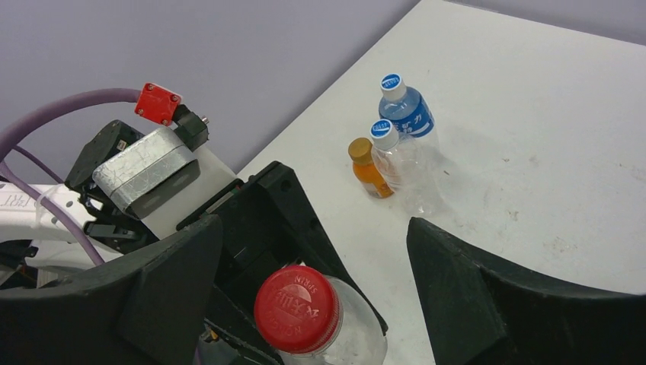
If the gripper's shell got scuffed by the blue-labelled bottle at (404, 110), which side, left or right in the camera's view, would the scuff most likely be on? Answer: right
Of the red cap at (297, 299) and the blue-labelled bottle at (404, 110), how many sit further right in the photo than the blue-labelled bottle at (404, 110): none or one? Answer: none
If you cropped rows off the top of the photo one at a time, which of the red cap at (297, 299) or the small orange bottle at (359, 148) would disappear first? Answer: the small orange bottle
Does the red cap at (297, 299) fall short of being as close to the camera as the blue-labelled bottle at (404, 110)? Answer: no
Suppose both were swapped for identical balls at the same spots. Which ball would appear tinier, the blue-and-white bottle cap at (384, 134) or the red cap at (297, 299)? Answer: the blue-and-white bottle cap
